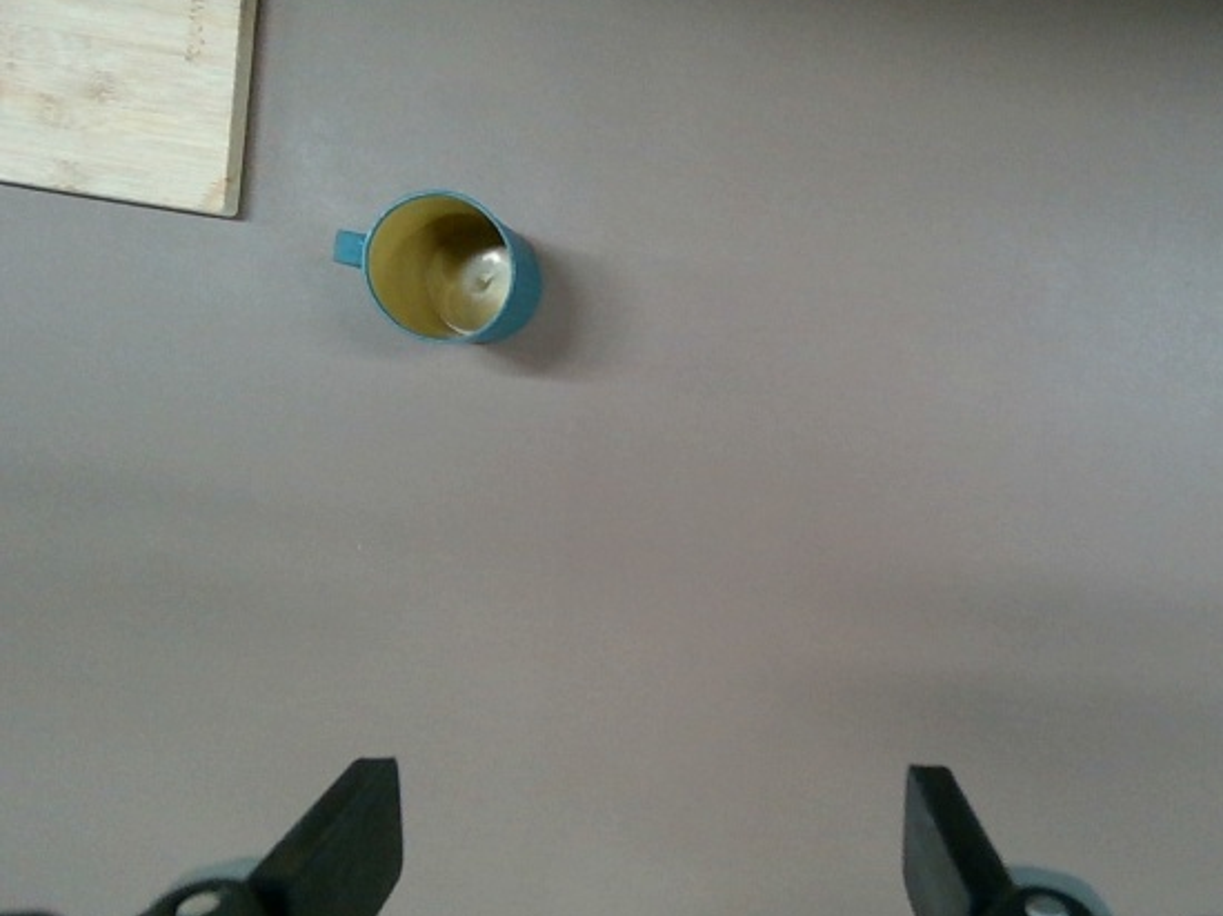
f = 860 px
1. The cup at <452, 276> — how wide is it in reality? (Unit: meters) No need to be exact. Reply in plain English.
The cup at <452, 276> has a width of 0.10 m.
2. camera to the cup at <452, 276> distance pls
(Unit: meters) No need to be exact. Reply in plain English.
The camera sees the cup at <452, 276> at a depth of 0.56 m.
